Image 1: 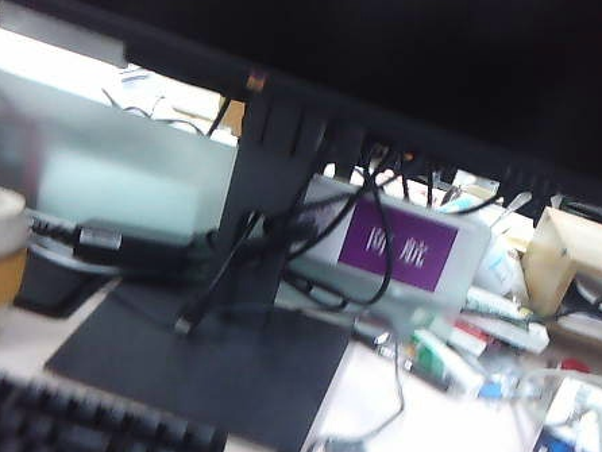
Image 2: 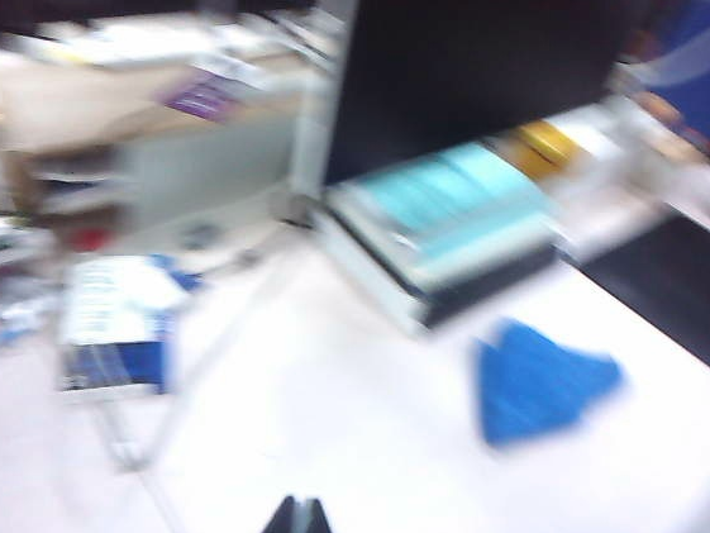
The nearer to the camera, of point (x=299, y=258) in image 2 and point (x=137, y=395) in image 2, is point (x=137, y=395) in image 2.
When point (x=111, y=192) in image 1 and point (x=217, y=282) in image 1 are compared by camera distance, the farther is point (x=111, y=192) in image 1.
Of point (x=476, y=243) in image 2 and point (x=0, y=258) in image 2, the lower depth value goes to point (x=0, y=258) in image 2.
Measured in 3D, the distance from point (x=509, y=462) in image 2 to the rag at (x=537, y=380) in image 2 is 11.1 centimeters.
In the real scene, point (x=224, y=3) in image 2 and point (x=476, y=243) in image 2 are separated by 44.3 centimeters, point to point.
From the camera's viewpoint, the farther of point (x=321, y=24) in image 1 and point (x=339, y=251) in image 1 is point (x=339, y=251) in image 1.
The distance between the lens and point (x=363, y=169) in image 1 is 57.9 centimeters.
